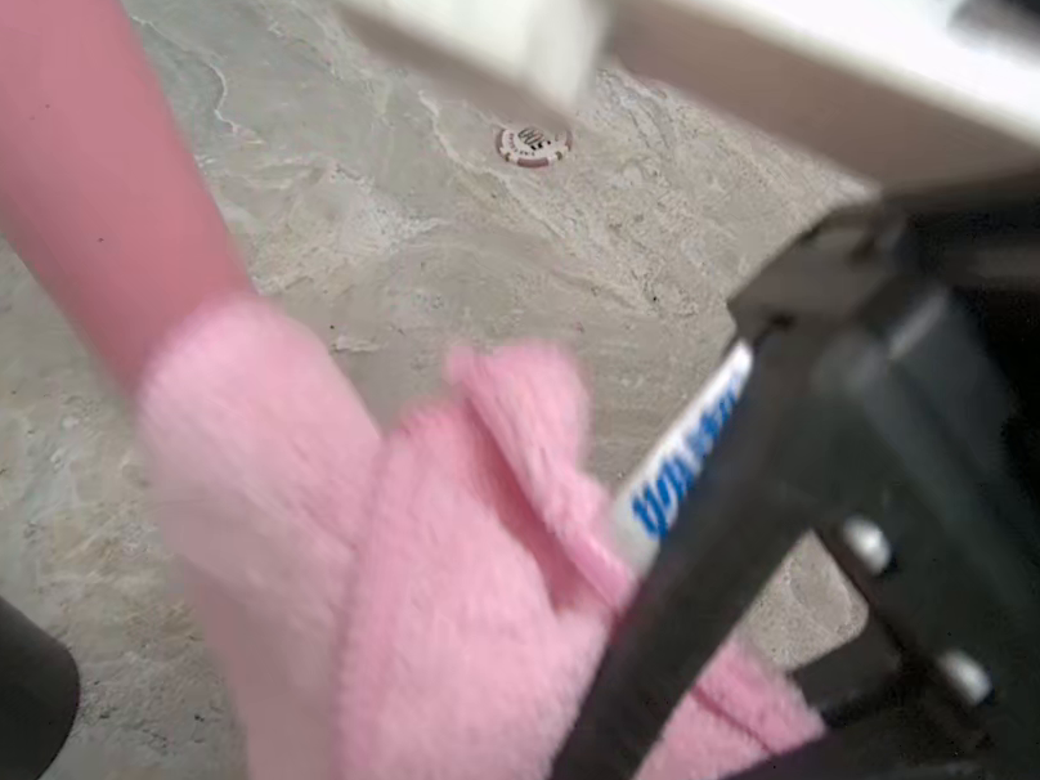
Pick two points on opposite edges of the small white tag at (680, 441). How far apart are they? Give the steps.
Real span ≈ 3.0 cm
Edges: (620, 553), (730, 350)
Span in pixels = sqrt((730 - 620)^2 + (553 - 350)^2) = 231 px
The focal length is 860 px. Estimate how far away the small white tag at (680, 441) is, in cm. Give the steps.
Distance from the camera = focal length * real span / span in pixels = 860 * 3.0 / 231 = 11.2 cm
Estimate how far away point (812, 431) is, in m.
0.10
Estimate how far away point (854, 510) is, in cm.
9.8
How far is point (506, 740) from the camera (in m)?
0.12
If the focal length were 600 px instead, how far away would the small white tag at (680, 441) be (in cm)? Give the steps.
Distance from the camera = focal length * real span / span in pixels = 600 * 3.0 / 231 = 7.8 cm
